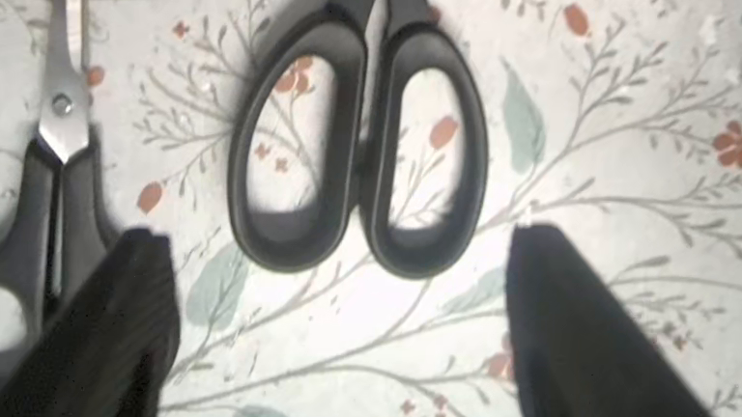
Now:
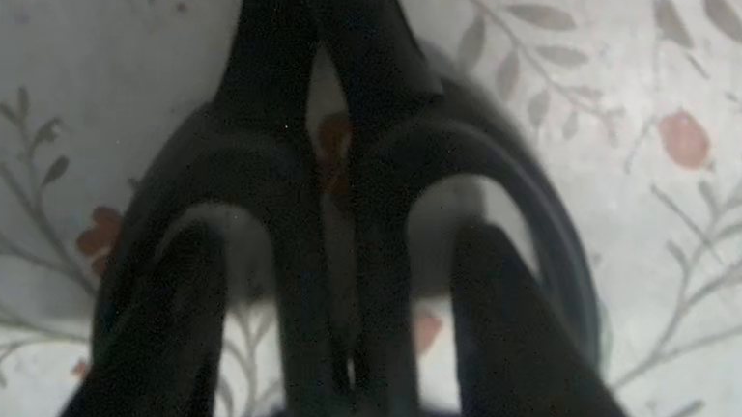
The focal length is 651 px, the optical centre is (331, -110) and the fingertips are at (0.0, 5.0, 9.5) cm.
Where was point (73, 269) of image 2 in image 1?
[263, 85]
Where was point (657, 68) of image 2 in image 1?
out of view
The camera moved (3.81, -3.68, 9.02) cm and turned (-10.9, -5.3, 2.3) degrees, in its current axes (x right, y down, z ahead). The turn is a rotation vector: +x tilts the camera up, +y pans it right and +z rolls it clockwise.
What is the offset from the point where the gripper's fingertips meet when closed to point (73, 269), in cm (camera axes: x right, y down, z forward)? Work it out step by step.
In image 1: (263, 85)
Lens distortion: small
Corrected for the turn = (263, 85) rotated by (10.9, 5.3, -2.3) degrees = (330, -44)
Shift in y = -44 - 269 = -313 px
Pixels from centre = -44 - (-110) = 66 px
Depth = (focal length × move down - pixels from centre × move ahead) / shift = (651 × (-3.68) - 66 × 9.02) / (-313) = (-2395.68 - 595.32) / (-313) = -2991 / (-313) = 9.6 cm
Right of the camera ≈ -3.8 cm
Down from the camera ≈ 5.2 cm
Offset = (right, down, depth) - fingertips = (-3.8, 5.2, 9.6) - (0.0, 5.0, 9.5) = (-3.8, 0.2, 0.1) cm
Would closing now pinch that exact spot? maybe
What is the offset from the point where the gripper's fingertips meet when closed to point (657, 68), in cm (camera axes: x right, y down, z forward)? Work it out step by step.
In image 1: out of view, so can't triangulate
Estimated depth ≈ 9.0 cm
Right of the camera ≈ 4.5 cm
Down from the camera ≈ 2.3 cm
Offset = (right, down, depth) - fingertips = (4.5, 2.3, 9.0) - (0.0, 5.0, 9.5) = (4.5, -2.7, -0.5) cm
Would closing now pinch that exact spot? no
